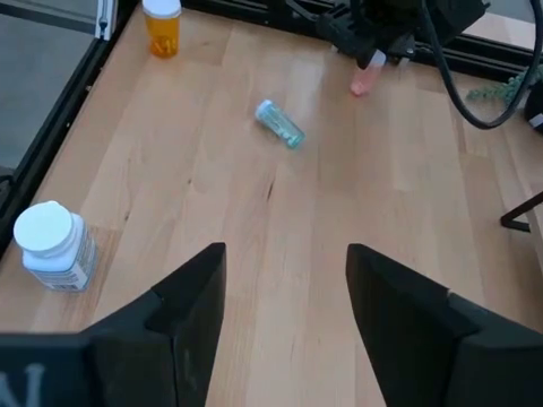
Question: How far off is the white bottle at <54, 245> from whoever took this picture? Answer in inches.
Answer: Roughly 9.9 in.

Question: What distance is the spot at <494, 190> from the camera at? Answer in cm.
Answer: Roughly 47.2 cm.

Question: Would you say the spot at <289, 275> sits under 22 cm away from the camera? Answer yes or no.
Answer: No.

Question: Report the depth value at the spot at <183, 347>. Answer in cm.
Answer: Roughly 6.2 cm.

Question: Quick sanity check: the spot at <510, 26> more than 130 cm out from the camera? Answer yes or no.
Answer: No.

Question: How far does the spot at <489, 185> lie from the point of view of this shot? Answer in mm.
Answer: Roughly 475 mm.

